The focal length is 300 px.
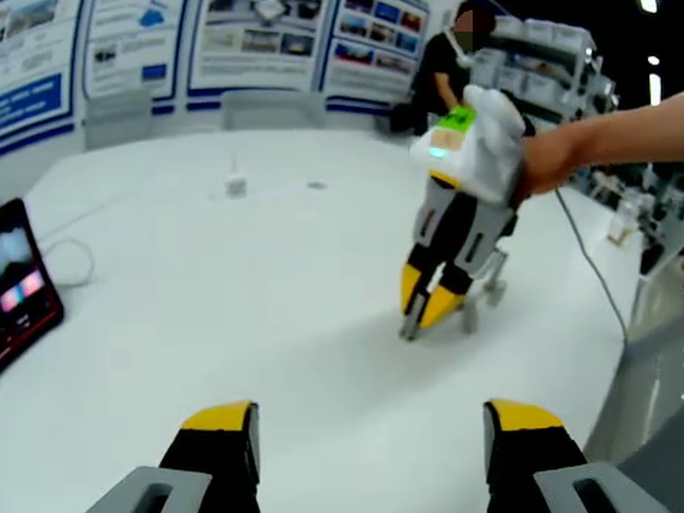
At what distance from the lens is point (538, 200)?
871mm

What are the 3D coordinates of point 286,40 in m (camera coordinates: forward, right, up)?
(1.773, -0.430, 1.544)

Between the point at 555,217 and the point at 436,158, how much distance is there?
2.680 feet

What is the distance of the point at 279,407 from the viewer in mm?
209

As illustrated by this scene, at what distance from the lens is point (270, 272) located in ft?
1.144

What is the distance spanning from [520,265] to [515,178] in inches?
12.64

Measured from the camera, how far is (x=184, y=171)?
0.591 metres

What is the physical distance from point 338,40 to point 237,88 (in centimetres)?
85.8

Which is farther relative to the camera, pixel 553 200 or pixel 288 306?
pixel 553 200

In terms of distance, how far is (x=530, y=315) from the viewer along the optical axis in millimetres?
345

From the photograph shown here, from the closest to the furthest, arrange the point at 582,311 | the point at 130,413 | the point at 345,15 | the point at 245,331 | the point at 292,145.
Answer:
the point at 130,413 → the point at 245,331 → the point at 582,311 → the point at 292,145 → the point at 345,15

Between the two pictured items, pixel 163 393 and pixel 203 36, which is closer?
pixel 163 393

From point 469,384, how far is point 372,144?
95.5 centimetres

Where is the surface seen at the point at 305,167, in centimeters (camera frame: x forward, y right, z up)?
(69.2, -8.8, 20.8)

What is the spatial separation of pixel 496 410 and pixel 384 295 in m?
0.255

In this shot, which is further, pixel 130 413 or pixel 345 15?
pixel 345 15

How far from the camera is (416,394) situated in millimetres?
235

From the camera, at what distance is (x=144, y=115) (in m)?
1.404

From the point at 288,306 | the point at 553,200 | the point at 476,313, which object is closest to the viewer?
the point at 288,306

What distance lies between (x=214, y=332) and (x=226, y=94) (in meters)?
0.954

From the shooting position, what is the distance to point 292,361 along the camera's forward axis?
9.83 inches

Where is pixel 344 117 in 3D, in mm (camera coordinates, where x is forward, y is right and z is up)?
(2411, 2, 1186)

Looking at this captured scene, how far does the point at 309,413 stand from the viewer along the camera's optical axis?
0.210 m
